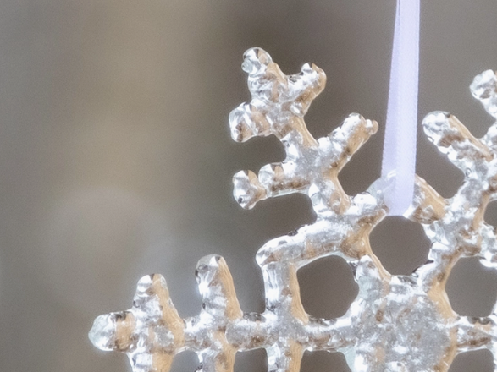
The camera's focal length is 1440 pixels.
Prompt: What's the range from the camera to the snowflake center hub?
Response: about 244 millimeters

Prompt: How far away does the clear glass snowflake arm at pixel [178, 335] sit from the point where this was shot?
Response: about 231 millimeters

